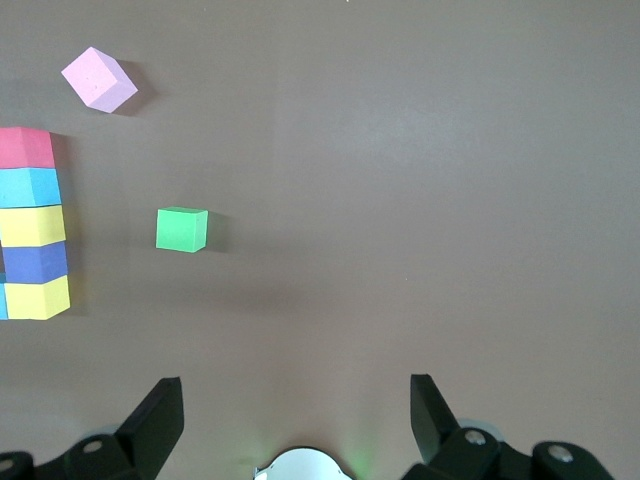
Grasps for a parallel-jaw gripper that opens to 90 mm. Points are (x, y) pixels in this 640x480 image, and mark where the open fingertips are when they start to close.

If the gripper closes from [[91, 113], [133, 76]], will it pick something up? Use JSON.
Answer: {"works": true}

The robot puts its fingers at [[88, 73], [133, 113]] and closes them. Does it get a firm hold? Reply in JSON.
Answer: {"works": false, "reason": "finger_hits_object"}

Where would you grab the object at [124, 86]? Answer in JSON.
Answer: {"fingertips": [[93, 110], [110, 52]]}

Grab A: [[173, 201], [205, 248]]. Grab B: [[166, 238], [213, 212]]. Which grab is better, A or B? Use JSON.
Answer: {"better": "A", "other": "finger_hits_object"}

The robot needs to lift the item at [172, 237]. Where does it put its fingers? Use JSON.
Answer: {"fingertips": [[183, 203], [187, 253]]}

